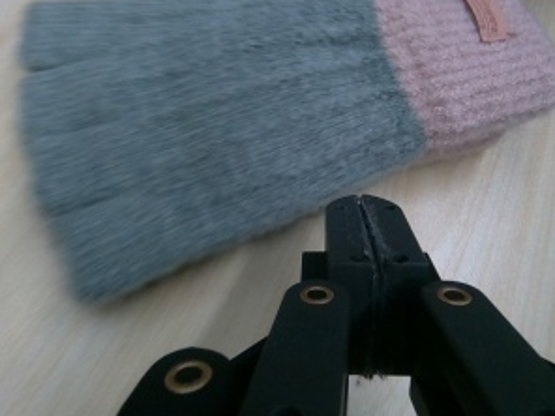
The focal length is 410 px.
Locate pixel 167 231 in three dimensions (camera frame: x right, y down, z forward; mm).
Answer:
(-30, 6, 116)

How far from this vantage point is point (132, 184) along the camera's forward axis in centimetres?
12.1

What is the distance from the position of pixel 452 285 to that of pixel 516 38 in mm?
101

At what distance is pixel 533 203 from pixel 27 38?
0.185 meters

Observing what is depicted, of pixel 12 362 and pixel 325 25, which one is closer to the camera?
pixel 12 362

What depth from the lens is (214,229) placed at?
4.70 inches

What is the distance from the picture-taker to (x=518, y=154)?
0.149m

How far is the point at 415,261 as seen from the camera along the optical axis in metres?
0.074

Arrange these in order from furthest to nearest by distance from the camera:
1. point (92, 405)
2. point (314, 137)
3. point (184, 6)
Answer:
point (184, 6) → point (314, 137) → point (92, 405)

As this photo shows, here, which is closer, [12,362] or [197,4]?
[12,362]

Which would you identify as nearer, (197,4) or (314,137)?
(314,137)

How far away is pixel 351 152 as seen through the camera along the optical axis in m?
0.126

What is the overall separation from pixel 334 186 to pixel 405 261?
53mm

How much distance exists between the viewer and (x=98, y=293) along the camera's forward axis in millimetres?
108

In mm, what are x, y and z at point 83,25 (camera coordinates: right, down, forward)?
(-65, -62, 144)

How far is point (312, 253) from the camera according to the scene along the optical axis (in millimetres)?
87

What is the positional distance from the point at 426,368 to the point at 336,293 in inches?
0.80

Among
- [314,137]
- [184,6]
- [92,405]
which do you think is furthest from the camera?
[184,6]

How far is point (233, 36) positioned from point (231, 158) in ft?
0.146

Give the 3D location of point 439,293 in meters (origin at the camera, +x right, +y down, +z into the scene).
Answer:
(0.028, 0.015, 0.068)

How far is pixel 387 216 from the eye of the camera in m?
0.090

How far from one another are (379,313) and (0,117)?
0.128 meters

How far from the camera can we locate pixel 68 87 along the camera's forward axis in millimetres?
133
